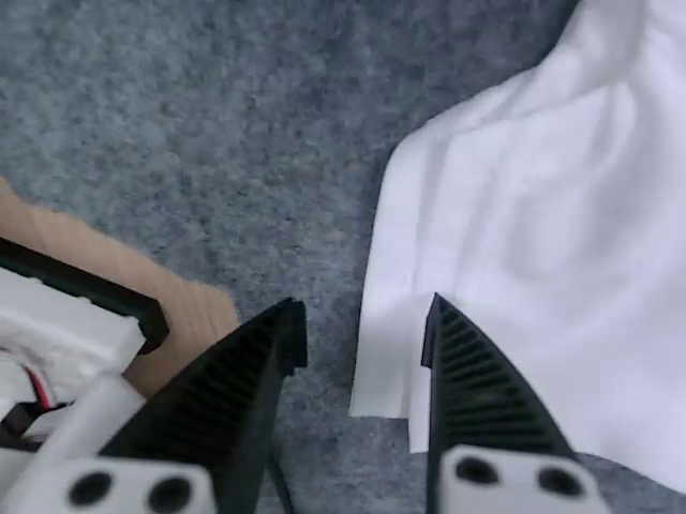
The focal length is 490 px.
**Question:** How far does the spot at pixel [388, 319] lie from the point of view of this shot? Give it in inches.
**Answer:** Maybe 5.4 inches.

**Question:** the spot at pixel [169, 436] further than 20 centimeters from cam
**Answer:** No

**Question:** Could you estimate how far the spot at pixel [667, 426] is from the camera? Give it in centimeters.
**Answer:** It's roughly 14.0 centimeters from the lens.

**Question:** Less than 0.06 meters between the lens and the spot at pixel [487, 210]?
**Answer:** No

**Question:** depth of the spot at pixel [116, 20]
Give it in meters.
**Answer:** The camera is 0.109 meters from the spot at pixel [116, 20].

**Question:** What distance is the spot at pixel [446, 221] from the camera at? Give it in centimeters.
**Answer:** It's 12.1 centimeters away.

